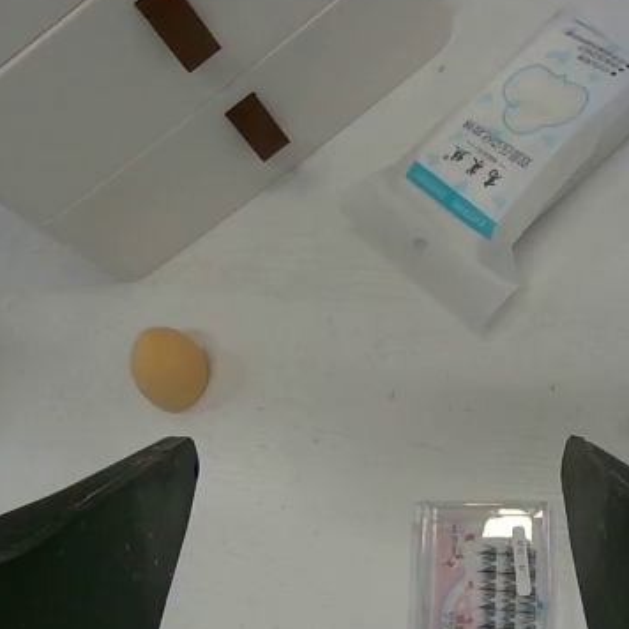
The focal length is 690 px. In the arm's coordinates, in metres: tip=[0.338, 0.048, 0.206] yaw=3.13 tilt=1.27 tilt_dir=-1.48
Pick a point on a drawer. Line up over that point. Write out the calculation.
Drawer: at (98, 87)
Spot straight below the gripper: (519, 557)
Gap right in the picture ≈ -0.169 m
Gap up in the picture ≈ 0.206 m
Picture right, in the arm's axes = (cos(yaw), sin(yaw)) = (cos(3.13), sin(3.13)) = (-1.000, 0.012)
Picture up, in the arm's axes = (-sin(yaw), cos(yaw)) = (-0.012, -1.000)
Move = gap right × picture right + gap up × picture up = -0.169 × (-1.000, 0.012) + 0.206 × (-0.012, -1.000) = (0.167, -0.208) m
Target = tip + move = (0.338, 0.048) + (0.167, -0.208) = (0.505, -0.160) m
Length of the move = √(0.167² + (-0.208)²) = 0.267 m
Lined up before the move (within 0.02 m)? 0.267 ≥ 0.02, so no
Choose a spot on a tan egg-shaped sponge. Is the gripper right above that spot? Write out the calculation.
Tan egg-shaped sponge: at (168, 361)
Spot straight below the gripper: (519, 557)
Gap right in the picture ≈ -0.178 m
Gap up in the picture ≈ 0.103 m
Picture right, in the arm's axes = (cos(yaw), sin(yaw)) = (cos(3.13), sin(3.13)) = (-1.000, 0.012)
Picture up, in the arm's axes = (-sin(yaw), cos(yaw)) = (-0.012, -1.000)
Move = gap right × picture right + gap up × picture up = -0.178 × (-1.000, 0.012) + 0.103 × (-0.012, -1.000) = (0.177, -0.105) m
Target = tip + move = (0.338, 0.048) + (0.177, -0.105) = (0.515, -0.057) m
Length of the move = √(0.177² + (-0.105)²) = 0.206 m
Lined up (within 0.02 m)? 0.206 ≥ 0.02, so no
